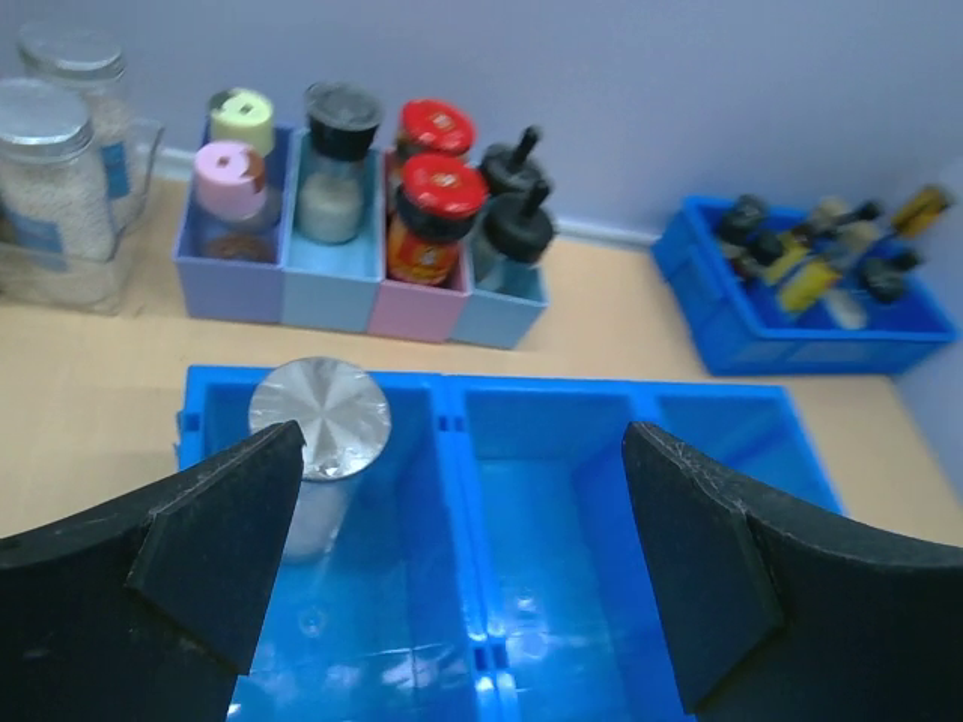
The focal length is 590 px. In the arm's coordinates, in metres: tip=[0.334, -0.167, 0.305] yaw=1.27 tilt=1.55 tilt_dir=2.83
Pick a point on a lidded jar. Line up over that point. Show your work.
Lidded jar: at (319, 420)
Spot straight below the gripper: (320, 664)
Offset right in the picture ≈ -0.032 m
Offset up in the picture ≈ 0.076 m
Picture right, in the arm's axes = (cos(yaw), sin(yaw)) = (cos(1.27), sin(1.27)) = (0.296, 0.955)
Picture up, in the arm's axes = (-sin(yaw), cos(yaw)) = (-0.955, 0.296)
Move = offset right · picture right + offset up · picture up = -0.032 · (0.296, 0.955) + 0.076 · (-0.955, 0.296) = (-0.082, -0.008) m
Target = tip + move = (0.334, -0.167) + (-0.082, -0.008) = (0.252, -0.175) m
Length of the move = √((-0.082)² + (-0.008)²) = 0.082 m
Lined up to begin with (within 0.02 m)? 0.082 ≥ 0.02, so no
